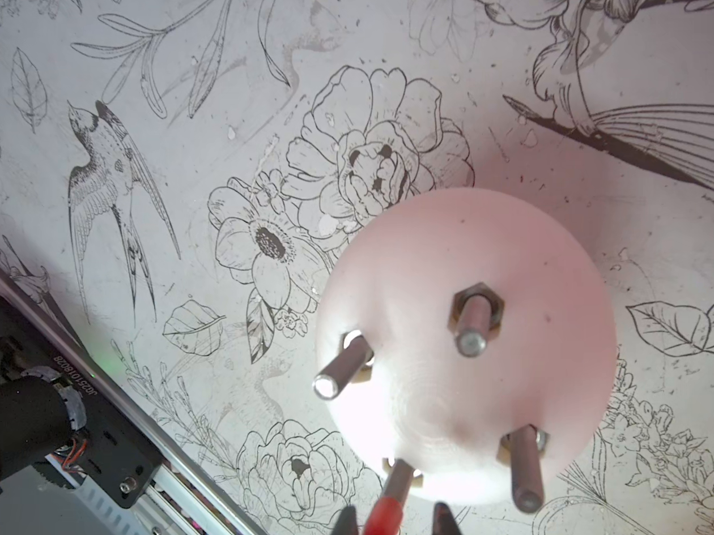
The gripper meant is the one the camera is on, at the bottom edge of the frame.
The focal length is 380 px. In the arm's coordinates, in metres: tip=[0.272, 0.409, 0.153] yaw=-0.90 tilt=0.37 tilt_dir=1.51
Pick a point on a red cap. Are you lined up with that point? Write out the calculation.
Red cap: pixel (380, 534)
Going straight down, the gripper lands at: (396, 523)
Offset right in the picture ≈ -0.003 m
Offset up in the picture ≈ -0.002 m
Picture right, in the arm's axes = (cos(yaw), sin(yaw)) = (cos(-0.90), sin(-0.90)) = (0.622, -0.783)
Picture up, in the arm's axes = (-sin(yaw), cos(yaw)) = (0.783, 0.622)
Move = offset right * picture right + offset up * picture up = -0.003 * (0.622, -0.783) + (-0.002) * (0.783, 0.622) = (-0.003, 0.001) m
Goal = tip + move = (0.272, 0.409) + (-0.003, 0.001) = (0.269, 0.410) m
Distance to move = sqrt((-0.003)^2 + 0.001^2) = 0.003 m
Lined up (within 0.02 m)? 0.003 < 0.02, so yes
